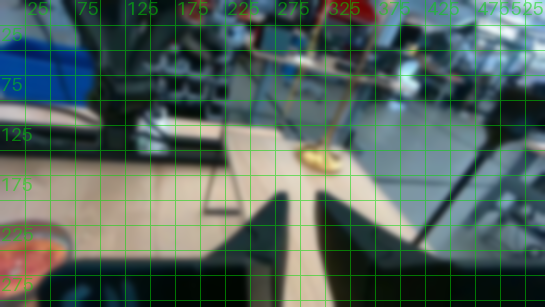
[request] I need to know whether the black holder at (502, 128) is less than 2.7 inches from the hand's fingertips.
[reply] No
